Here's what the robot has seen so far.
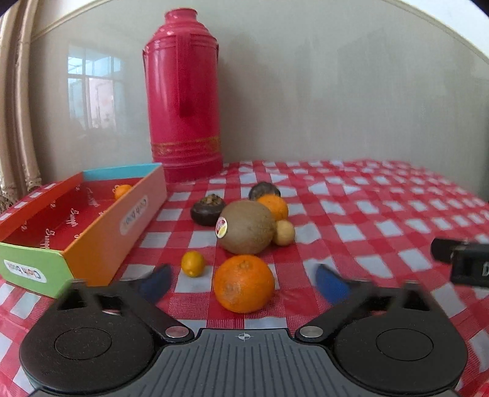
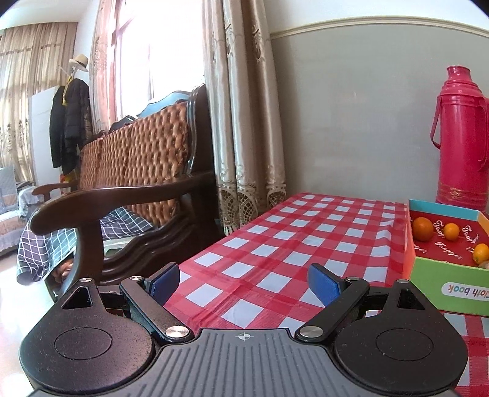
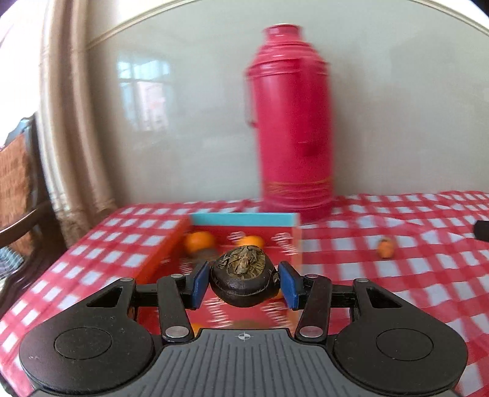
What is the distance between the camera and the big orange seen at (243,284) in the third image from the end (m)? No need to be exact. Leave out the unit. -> 0.14
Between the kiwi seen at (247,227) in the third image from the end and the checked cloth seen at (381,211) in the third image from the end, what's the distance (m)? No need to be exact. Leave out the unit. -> 0.21
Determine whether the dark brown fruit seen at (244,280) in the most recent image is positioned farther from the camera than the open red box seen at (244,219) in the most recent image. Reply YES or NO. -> NO
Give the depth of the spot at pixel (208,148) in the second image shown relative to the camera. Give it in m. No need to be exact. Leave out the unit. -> 0.73
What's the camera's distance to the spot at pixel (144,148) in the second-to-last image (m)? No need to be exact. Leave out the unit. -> 0.89
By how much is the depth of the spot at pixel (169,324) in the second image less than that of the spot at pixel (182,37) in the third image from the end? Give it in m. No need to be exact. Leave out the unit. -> 0.20
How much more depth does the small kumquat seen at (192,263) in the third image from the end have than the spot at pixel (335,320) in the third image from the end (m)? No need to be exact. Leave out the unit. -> 0.11
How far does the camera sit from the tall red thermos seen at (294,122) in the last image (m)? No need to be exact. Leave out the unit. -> 0.32
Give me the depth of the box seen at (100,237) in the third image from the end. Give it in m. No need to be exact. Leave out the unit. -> 0.16
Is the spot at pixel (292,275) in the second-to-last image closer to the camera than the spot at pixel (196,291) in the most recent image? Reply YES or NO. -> NO
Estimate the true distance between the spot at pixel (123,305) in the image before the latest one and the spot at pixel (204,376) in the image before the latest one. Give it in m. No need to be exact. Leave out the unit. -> 0.06
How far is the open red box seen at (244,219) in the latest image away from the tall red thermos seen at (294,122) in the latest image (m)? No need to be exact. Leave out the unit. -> 0.16
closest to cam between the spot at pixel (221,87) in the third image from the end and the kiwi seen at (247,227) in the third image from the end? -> kiwi seen at (247,227) in the third image from the end
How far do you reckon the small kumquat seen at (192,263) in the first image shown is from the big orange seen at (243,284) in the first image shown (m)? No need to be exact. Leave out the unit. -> 0.06
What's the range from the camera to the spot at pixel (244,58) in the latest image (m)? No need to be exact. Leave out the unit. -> 0.42
